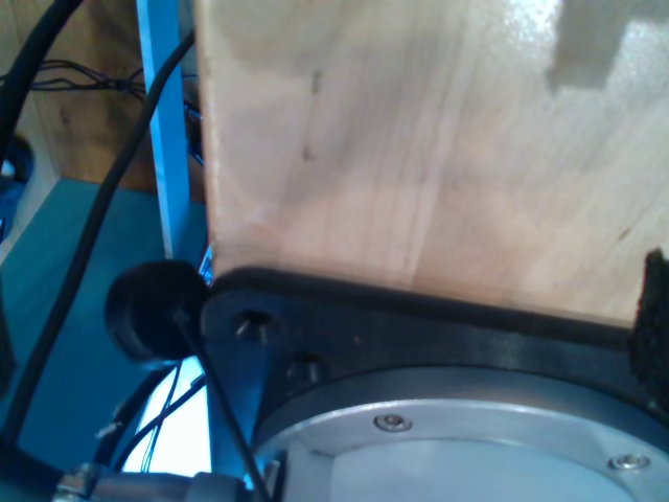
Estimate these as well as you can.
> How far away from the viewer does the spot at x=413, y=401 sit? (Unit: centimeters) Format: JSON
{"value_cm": 13.6}
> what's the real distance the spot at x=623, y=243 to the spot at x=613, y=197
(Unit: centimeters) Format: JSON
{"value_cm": 1.2}
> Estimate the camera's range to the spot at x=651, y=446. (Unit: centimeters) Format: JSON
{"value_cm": 13.8}
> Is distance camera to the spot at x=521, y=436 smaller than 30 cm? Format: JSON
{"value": true}
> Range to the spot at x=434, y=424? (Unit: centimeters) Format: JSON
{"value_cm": 14.2}
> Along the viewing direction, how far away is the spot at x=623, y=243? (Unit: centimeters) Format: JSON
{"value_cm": 11.9}
